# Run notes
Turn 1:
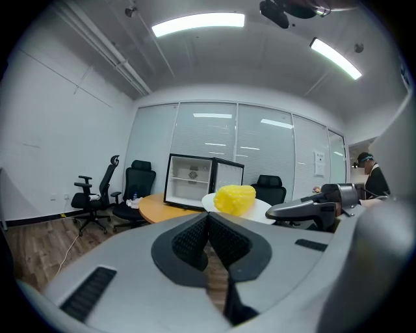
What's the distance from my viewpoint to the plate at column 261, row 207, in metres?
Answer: About 0.18 m.
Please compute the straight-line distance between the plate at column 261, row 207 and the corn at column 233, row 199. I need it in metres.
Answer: About 0.08 m.
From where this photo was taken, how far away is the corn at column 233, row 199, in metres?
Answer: About 0.15 m.
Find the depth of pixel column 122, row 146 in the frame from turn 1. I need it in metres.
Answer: About 1.67 m.
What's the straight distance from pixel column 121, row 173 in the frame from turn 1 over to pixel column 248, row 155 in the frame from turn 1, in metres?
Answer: About 2.43 m.
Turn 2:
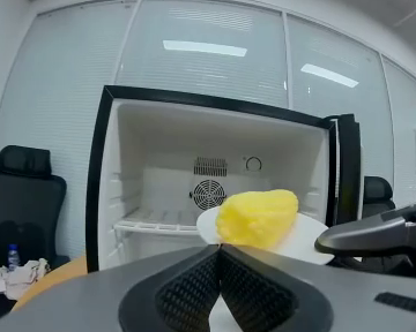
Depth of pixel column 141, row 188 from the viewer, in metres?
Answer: About 0.41 m.
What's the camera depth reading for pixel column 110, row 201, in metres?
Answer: About 0.24 m.
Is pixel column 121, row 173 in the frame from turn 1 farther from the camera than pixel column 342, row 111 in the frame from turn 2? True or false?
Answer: True.
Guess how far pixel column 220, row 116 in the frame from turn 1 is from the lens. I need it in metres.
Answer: About 1.56 m.
